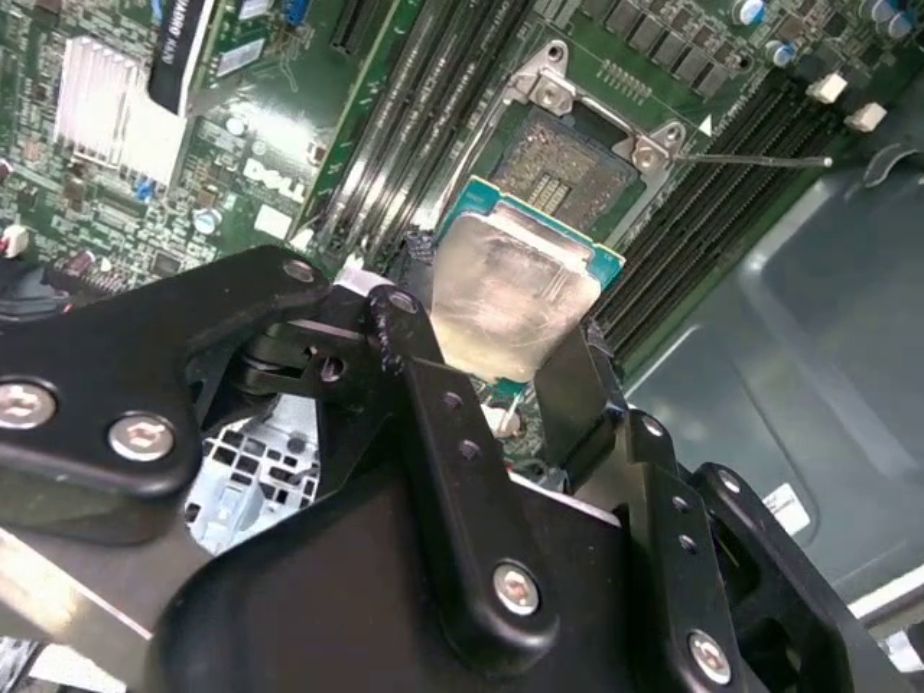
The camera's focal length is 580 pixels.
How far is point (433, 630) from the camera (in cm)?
6.1
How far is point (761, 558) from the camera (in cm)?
9.7
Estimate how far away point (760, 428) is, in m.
0.21
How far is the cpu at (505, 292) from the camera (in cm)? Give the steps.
Physical size ≈ 4.1 cm
Endpoints: (433, 252), (569, 328)
Size in the image = sqrt((569 - 433)^2 + (328 - 252)^2) = 156 px
Depth = focal length * physical size / size in the image = 580 * 4.1 / 156 = 15.2 cm
